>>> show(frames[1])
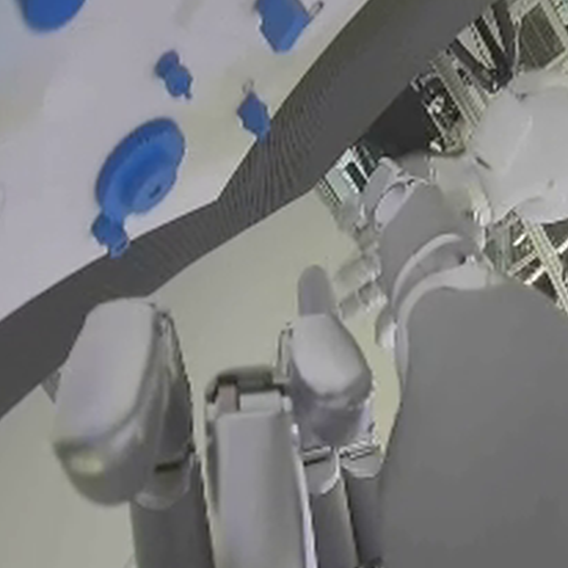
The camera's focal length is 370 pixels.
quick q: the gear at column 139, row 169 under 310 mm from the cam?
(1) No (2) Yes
(2) Yes

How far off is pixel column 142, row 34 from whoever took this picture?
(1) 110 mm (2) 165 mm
(2) 165 mm

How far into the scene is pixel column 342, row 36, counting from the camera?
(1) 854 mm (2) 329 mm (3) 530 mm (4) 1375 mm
(2) 329 mm

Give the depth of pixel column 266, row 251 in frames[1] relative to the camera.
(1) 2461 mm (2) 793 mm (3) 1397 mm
(3) 1397 mm

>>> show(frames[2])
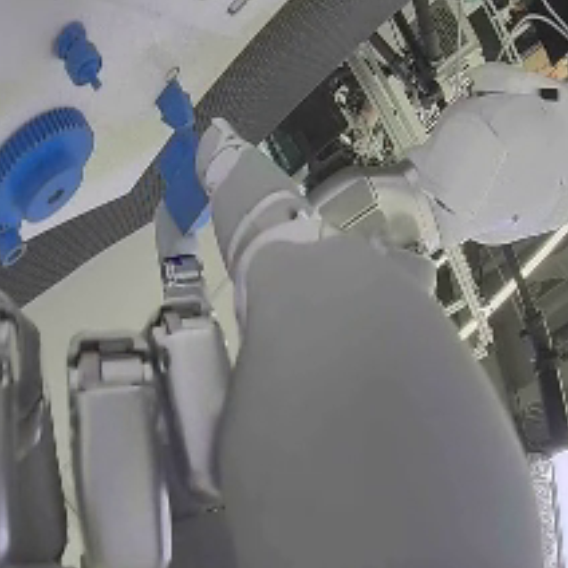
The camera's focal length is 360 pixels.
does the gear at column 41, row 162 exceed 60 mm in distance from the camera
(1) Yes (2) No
(1) Yes

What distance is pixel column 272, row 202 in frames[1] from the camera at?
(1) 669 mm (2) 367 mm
(1) 669 mm

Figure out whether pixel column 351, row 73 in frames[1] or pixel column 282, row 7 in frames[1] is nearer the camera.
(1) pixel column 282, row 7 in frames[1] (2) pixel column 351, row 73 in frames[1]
(1) pixel column 282, row 7 in frames[1]

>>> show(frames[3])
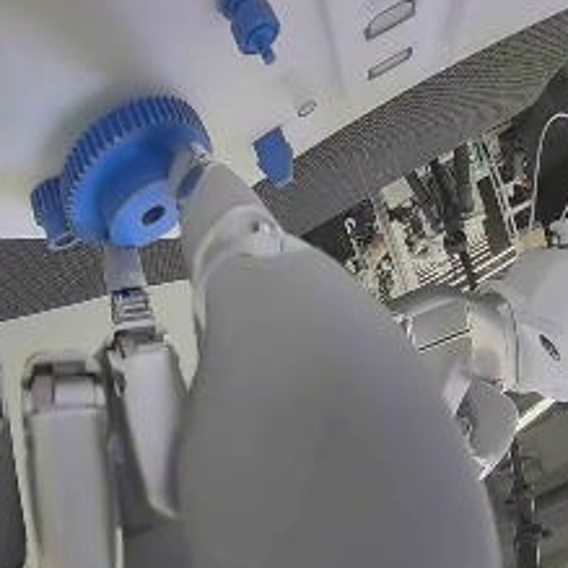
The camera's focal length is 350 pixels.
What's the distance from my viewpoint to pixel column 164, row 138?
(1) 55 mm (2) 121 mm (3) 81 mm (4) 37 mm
(2) 121 mm

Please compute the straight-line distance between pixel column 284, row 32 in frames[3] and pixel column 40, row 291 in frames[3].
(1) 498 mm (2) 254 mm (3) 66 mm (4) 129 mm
(2) 254 mm

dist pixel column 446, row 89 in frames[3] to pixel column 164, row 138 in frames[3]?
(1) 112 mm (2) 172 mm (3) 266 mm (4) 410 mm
(3) 266 mm

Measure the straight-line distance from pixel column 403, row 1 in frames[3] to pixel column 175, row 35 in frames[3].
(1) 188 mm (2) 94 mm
(2) 94 mm

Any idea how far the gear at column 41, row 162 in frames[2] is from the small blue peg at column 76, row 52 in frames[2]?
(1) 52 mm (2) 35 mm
(1) 52 mm

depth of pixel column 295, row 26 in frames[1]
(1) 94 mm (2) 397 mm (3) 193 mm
(3) 193 mm

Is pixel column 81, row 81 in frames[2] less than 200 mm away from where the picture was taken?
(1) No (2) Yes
(2) Yes

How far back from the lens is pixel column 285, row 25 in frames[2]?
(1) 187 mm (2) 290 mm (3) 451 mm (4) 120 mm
(2) 290 mm

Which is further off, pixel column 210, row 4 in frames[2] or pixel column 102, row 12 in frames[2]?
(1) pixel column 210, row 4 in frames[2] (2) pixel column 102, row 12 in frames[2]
(1) pixel column 210, row 4 in frames[2]

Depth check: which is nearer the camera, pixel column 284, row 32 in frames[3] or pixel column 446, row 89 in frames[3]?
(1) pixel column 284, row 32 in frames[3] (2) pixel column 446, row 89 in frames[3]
(1) pixel column 284, row 32 in frames[3]

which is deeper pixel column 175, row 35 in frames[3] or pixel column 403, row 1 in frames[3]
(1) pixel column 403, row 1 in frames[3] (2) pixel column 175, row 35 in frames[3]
(1) pixel column 403, row 1 in frames[3]

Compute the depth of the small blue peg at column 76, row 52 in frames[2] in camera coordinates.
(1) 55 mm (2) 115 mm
(2) 115 mm

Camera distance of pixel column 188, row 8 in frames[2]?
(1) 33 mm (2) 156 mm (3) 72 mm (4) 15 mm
(2) 156 mm

